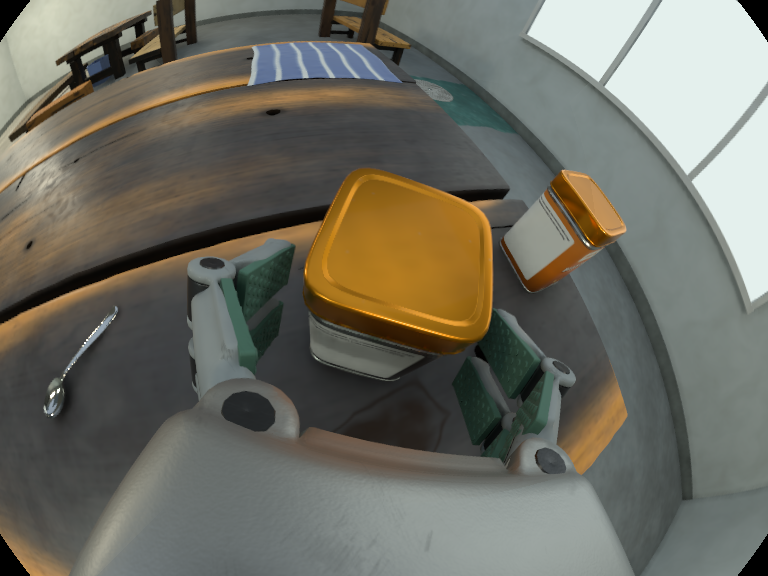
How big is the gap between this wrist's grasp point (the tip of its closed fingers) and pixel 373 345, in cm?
0.9

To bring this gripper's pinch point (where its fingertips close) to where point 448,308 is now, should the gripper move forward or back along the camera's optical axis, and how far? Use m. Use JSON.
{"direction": "back", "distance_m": 0.026}

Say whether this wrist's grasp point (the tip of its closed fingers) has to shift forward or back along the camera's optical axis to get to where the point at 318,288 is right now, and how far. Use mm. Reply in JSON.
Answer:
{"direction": "back", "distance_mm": 36}

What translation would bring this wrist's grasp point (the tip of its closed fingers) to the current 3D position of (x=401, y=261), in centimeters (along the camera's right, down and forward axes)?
(0.8, -3.0, -2.2)

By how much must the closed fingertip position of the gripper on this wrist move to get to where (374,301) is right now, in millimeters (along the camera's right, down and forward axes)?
(-2, -15, -33)

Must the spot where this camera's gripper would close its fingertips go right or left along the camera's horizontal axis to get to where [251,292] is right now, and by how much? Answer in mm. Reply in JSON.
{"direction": "left", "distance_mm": 42}

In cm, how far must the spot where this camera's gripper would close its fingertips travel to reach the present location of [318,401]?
9.3

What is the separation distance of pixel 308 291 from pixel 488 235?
87 mm

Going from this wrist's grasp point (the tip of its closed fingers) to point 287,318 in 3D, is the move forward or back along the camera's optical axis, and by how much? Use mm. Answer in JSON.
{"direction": "forward", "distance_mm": 74}

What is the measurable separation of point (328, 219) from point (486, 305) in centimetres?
7.2

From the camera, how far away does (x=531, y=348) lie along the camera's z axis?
0.320ft

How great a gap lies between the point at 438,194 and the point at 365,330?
0.07 meters

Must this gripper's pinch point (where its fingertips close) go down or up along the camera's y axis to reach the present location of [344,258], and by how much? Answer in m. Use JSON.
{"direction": "up", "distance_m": 0.030}

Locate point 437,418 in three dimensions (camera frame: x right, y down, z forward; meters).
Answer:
(0.041, 0.101, 0.193)

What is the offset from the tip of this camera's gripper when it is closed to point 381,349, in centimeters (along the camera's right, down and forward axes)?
(0.0, 1.0, 0.0)

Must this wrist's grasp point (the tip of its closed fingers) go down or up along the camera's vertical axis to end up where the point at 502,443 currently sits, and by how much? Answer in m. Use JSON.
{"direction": "down", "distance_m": 0.038}

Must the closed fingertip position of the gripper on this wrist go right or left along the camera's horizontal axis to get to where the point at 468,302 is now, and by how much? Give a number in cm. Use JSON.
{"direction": "right", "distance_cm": 3.4}

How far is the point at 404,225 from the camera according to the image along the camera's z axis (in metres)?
0.11

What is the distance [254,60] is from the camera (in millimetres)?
404

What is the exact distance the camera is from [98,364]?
0.445 feet
